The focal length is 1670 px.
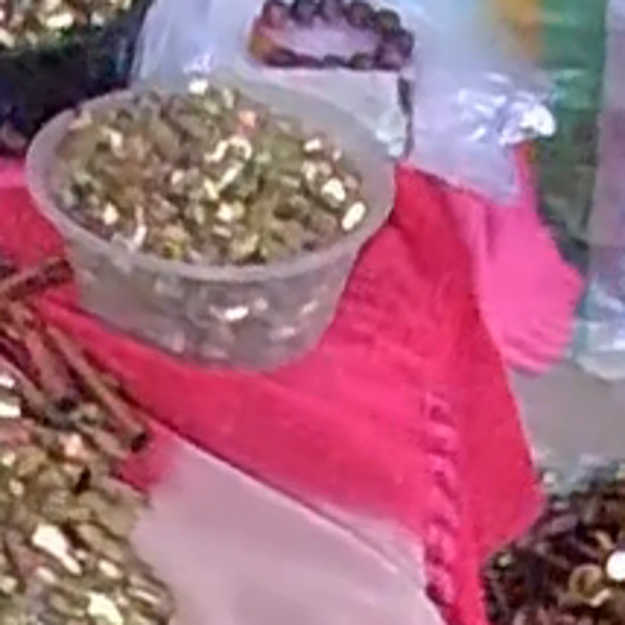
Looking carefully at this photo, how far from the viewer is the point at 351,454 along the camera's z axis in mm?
716

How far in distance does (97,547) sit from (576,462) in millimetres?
734

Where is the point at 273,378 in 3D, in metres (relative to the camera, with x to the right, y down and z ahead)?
(-0.018, 0.029, 0.755)

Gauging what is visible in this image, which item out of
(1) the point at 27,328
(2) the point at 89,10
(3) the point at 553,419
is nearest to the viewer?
(1) the point at 27,328

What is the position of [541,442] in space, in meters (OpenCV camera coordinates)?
(0.182, 0.103, 1.325)

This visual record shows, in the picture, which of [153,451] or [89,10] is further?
[89,10]

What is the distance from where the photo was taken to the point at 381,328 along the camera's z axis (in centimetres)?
79.6

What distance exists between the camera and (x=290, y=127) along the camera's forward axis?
801 millimetres

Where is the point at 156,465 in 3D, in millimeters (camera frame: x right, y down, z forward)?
(-66, 65, 711)

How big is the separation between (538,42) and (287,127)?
336 millimetres

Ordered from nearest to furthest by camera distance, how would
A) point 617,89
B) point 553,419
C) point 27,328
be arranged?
point 27,328 → point 617,89 → point 553,419

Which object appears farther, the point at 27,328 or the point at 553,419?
the point at 553,419

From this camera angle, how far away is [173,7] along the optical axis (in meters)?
0.985

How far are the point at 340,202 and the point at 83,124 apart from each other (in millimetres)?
137

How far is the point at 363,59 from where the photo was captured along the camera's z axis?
3.155 feet

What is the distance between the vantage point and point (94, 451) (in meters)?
0.715

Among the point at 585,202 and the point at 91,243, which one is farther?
the point at 585,202

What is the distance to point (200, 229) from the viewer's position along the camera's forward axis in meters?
0.721

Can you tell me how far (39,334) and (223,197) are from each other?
0.111 metres

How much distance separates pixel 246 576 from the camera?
65.9 centimetres

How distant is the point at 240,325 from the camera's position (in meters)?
0.749

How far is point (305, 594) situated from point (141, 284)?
0.164 meters

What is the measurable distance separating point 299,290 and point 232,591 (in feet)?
0.462
